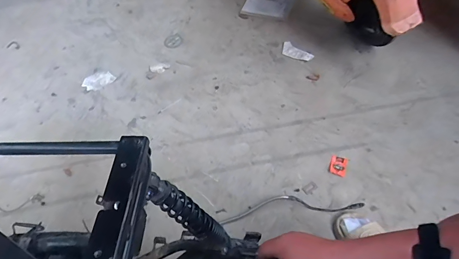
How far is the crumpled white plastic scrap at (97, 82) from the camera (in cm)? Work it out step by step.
Edges: (82, 87), (110, 72)
Actual size ≈ 13.1 cm
Size in the image = √((110 - 82)² + (87 - 72)²) = 32 px
Focal length ≈ 320 px
Distance = focal length · actual size / size in the image = 320 · 13.1 / 32 = 131.0 cm
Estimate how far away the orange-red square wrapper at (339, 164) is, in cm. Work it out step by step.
Edges: (340, 156), (335, 175)
Actual size ≈ 6.2 cm
Size in the image = √((340 - 335)² + (175 - 156)²) = 20 px
Distance = focal length · actual size / size in the image = 320 · 6.2 / 20 = 99.2 cm
